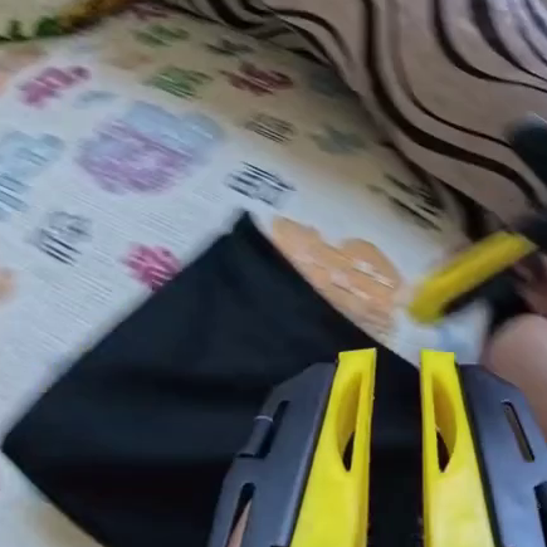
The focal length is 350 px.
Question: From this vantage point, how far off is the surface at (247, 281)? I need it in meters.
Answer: Approx. 0.372 m.

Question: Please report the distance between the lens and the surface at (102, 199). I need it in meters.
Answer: Approx. 0.415 m.

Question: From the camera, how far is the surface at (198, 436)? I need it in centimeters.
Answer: Approx. 28.1 cm.

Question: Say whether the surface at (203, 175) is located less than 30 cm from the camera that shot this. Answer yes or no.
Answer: No.

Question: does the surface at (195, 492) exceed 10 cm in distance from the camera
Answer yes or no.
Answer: Yes.

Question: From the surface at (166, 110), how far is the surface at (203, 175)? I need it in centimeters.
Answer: Approx. 17.1 cm.

